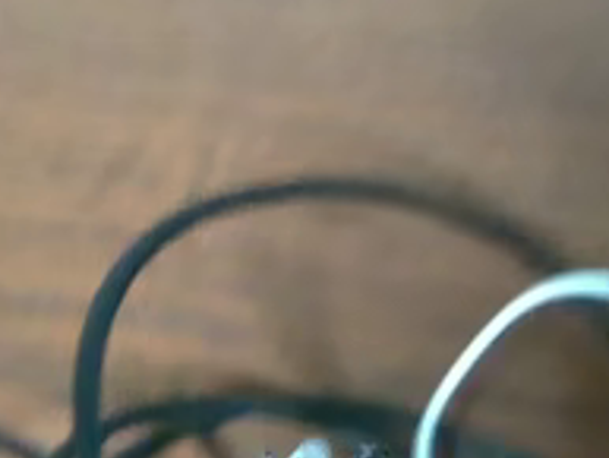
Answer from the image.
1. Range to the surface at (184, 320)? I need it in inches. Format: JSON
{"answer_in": 10.2}
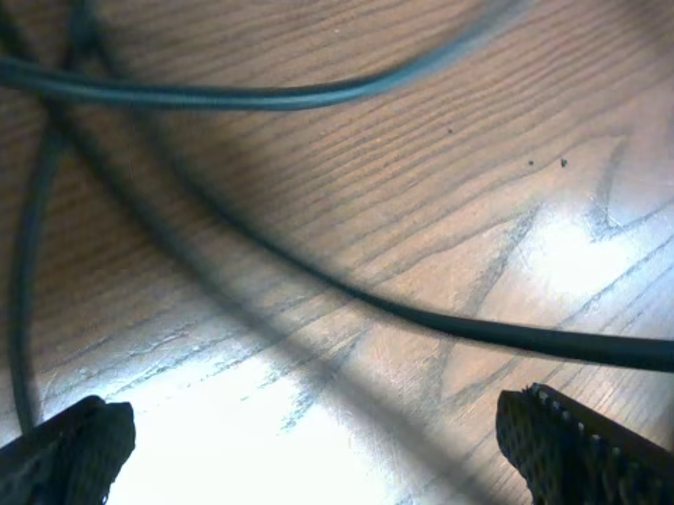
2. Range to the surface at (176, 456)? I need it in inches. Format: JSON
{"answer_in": 5.4}
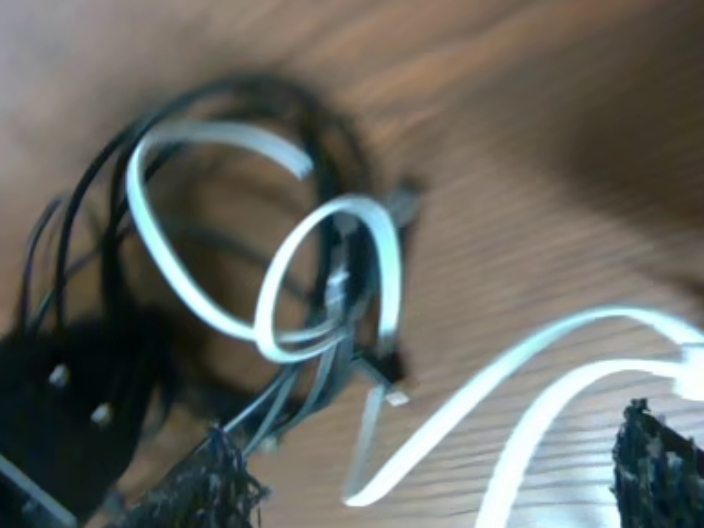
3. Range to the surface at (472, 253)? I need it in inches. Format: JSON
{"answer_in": 8.0}
